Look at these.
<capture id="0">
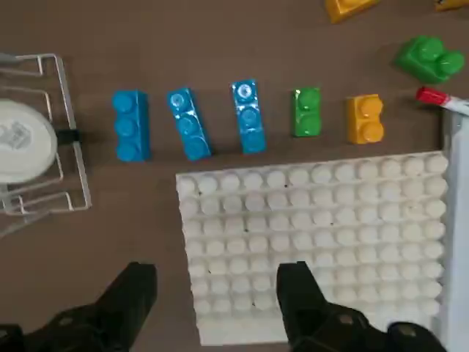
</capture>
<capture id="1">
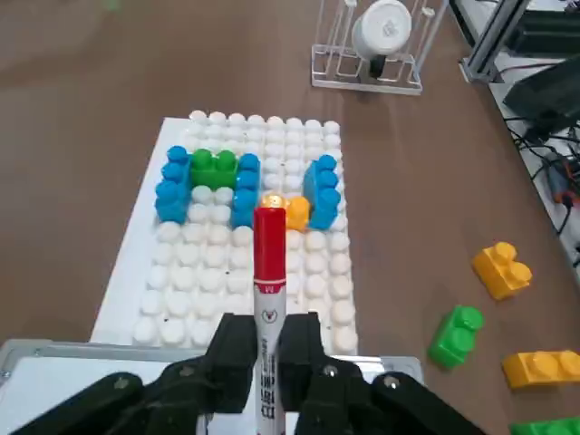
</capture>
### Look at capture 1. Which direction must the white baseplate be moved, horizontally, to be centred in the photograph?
Right

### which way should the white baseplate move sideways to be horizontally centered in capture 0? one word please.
Left

